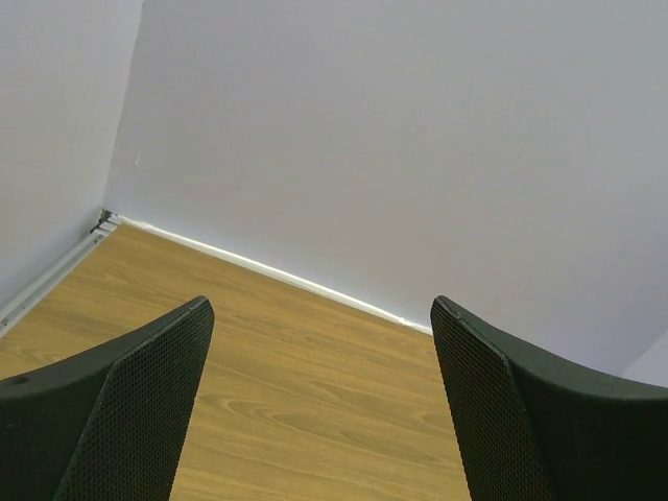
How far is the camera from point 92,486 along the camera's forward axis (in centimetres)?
7.8

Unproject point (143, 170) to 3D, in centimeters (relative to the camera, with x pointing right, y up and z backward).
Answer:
(-33.9, 14.9, -71.3)

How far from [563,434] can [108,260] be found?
0.671 metres

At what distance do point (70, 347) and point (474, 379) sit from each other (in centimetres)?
50.1

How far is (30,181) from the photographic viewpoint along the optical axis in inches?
18.93

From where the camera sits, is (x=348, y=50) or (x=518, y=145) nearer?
(x=348, y=50)

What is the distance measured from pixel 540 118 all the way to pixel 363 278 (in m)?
0.426

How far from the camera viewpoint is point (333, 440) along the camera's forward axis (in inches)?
20.34

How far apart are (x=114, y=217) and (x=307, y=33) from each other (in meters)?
0.464

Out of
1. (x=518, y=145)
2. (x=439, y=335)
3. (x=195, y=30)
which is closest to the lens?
(x=439, y=335)

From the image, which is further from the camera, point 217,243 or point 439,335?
point 217,243

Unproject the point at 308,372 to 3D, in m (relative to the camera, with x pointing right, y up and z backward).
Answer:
(-0.042, -0.171, -0.601)

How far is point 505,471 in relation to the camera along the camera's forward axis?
0.086 metres

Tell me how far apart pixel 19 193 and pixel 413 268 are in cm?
63.7

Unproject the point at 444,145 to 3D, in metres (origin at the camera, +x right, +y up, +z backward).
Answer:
(0.186, 0.190, -0.707)

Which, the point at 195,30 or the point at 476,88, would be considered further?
the point at 476,88

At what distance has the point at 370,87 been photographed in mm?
660

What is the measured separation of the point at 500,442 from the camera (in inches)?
3.51

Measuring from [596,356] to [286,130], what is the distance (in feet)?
2.824

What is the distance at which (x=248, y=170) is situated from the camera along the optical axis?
2.358 feet

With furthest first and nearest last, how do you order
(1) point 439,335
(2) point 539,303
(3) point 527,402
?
1. (2) point 539,303
2. (1) point 439,335
3. (3) point 527,402

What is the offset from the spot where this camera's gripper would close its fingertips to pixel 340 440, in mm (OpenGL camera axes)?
(12, -219, -372)

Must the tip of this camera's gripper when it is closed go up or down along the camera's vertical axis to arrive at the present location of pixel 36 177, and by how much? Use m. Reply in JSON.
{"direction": "up", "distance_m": 0.112}

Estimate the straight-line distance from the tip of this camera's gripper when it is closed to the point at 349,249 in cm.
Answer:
64.8

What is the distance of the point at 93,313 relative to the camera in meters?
0.519

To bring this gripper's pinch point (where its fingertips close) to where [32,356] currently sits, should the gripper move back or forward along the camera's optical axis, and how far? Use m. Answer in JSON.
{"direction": "forward", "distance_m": 0.287}

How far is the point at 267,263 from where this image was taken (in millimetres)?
805
